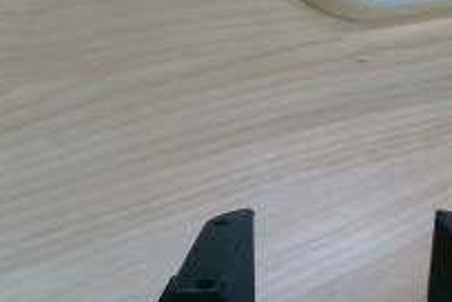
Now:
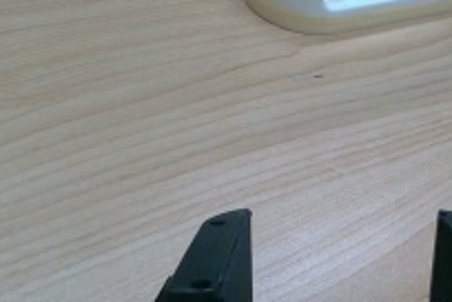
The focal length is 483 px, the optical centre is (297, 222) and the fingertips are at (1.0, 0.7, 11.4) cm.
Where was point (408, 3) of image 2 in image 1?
out of view
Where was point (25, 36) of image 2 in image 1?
[82, 9]
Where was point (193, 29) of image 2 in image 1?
[240, 11]
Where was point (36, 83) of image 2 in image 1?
[94, 54]
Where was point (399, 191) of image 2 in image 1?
[441, 175]
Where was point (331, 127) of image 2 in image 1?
[374, 111]
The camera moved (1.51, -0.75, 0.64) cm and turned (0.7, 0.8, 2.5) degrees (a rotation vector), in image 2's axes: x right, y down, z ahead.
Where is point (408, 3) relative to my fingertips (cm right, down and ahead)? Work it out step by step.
In image 1: out of view, so can't triangulate
Depth: about 28.6 cm
Right of the camera = (x - centre x) * depth / focal length = (408 - 297) * 28.6 / 483 = 6.6 cm
Down from the camera = (y - centre y) * depth / focal length = (3 - 222) * 28.6 / 483 = -13.0 cm
Offset = (right, down, depth) - fingertips = (6.6, -13.0, 28.6) - (1.0, 0.7, 11.4) = (5.6, -13.7, 17.2) cm
Between the fingers? no
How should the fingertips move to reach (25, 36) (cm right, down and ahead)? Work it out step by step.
In image 1: (82, 9)
Lens distortion: small
With the camera's turn undone = (82, 9) rotated by (-0.7, -0.8, -2.5) degrees = (66, 24)
Shift in x = 66 - 25 = 41 px
Pixels from centre = 66 - 297 = -231 px
Depth = (focal length * move right - pixels from centre * move ahead) / shift = (483 * 1.51 - (-231) * 0.64) / 41 = (729.33 - (-147.84)) / 41 = 877.17 / 41 = 21.4 cm
Right of the camera: about -12.2 cm
Down from the camera: about -8.3 cm
Offset = (right, down, depth) - fingertips = (-12.2, -8.3, 21.4) - (1.0, 0.7, 11.4) = (-13.2, -9.0, 10.0) cm
Between the fingers? no
